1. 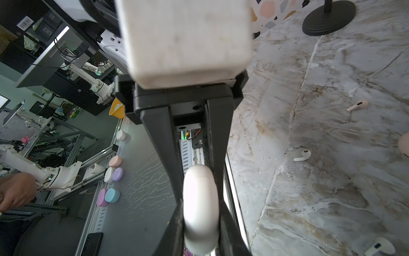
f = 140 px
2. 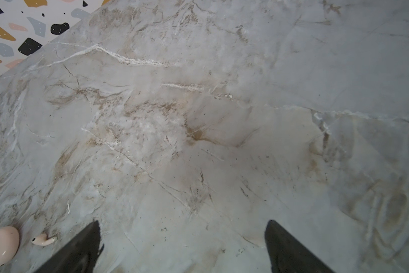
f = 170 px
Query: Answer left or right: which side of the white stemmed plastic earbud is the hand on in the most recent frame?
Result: right
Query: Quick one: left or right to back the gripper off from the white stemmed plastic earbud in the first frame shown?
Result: left
